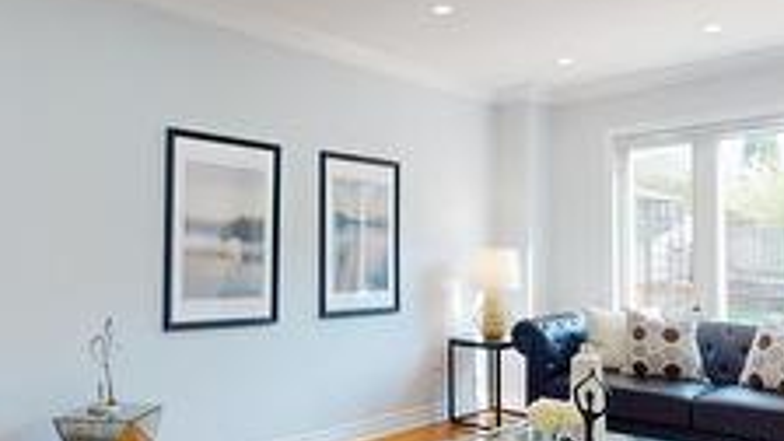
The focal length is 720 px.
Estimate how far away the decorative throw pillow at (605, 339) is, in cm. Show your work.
Edges: (608, 309), (608, 369)
Real size: about 38.4 cm
Size in the image = 369 - 309 = 60 px
Distance from the camera = focal length * real size / size in the image = 720 * 38.4 / 60 = 460.8 cm
